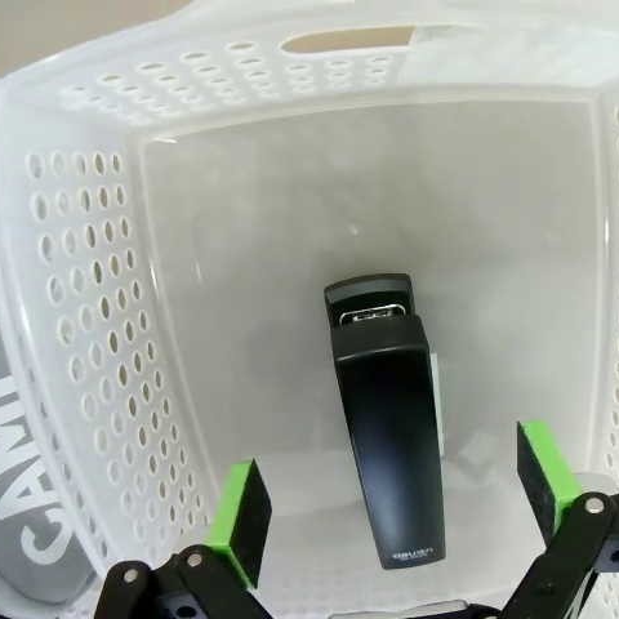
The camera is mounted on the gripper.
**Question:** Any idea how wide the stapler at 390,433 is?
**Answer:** 2.7 centimetres

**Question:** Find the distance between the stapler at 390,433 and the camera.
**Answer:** 13.8 centimetres

